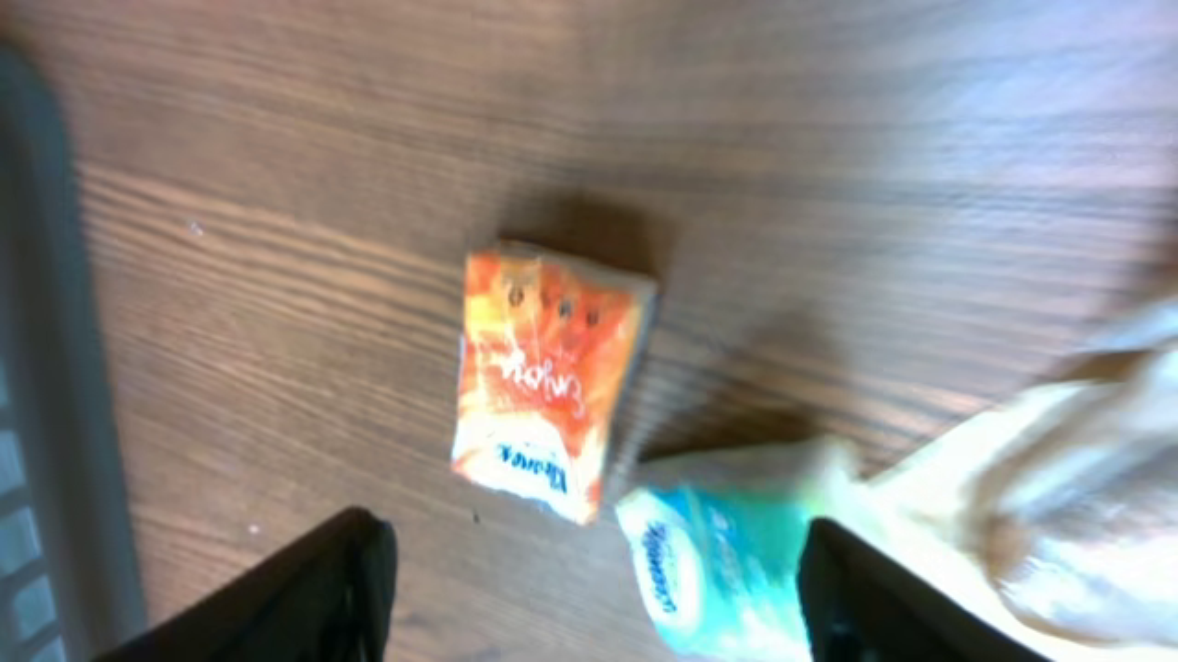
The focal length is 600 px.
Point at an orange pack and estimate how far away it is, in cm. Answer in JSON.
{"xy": [558, 309], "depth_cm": 16.4}
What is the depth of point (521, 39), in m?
0.17
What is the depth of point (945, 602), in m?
0.07
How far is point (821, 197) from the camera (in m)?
0.16
